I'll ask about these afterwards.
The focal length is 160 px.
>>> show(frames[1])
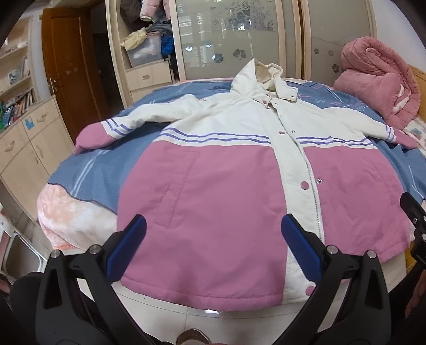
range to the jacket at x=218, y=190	22 cm.
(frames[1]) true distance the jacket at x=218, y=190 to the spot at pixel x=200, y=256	9 cm.
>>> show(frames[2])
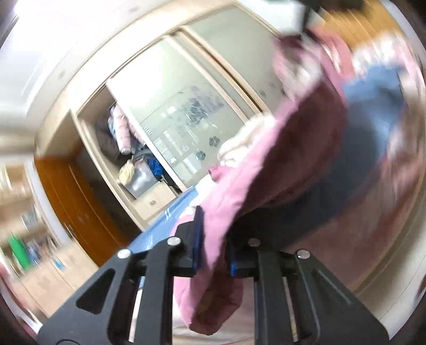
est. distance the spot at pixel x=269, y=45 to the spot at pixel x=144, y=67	131 cm.
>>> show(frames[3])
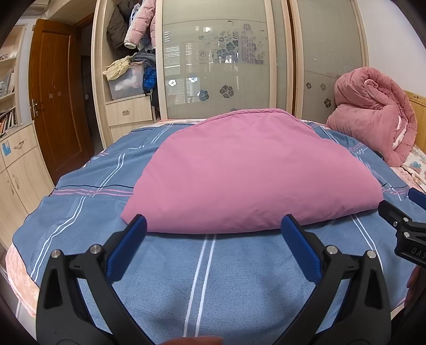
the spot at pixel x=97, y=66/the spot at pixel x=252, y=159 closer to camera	The spot at pixel x=252, y=159.
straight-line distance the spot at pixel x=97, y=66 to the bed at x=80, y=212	127 cm.
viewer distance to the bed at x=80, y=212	26 cm.
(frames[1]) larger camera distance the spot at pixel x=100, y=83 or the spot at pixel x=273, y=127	The spot at pixel x=100, y=83.
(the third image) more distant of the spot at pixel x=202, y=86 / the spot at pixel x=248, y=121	The spot at pixel x=202, y=86.
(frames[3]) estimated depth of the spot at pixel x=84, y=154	171 cm.
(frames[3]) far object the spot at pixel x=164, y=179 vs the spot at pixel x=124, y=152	The spot at pixel x=124, y=152.
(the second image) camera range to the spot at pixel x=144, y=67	129 cm.
